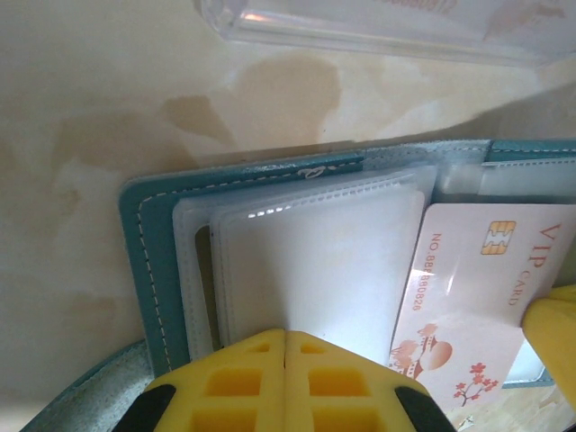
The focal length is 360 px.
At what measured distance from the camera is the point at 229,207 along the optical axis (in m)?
0.073

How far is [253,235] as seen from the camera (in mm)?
77

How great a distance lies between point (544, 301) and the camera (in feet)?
0.381

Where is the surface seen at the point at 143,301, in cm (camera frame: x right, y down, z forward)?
(-3.0, 1.8, 7.7)

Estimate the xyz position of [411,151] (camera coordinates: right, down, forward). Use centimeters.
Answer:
(3.4, -1.8, 9.4)

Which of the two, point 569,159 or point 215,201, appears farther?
point 569,159

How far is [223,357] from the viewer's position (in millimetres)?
75

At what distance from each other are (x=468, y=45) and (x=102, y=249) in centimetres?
10.4

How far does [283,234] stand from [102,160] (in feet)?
0.131

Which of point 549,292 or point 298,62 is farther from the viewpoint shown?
point 549,292

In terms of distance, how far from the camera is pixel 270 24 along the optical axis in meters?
0.070

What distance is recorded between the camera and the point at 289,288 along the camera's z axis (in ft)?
0.285

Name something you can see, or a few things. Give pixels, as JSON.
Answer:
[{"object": "clear tray", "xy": [378, 22]}]

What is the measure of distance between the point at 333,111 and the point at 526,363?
0.417ft

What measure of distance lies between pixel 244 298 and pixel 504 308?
0.092 m

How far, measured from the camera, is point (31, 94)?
0.191 ft

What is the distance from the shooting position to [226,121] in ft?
0.243

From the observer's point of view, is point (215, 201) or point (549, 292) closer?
point (215, 201)
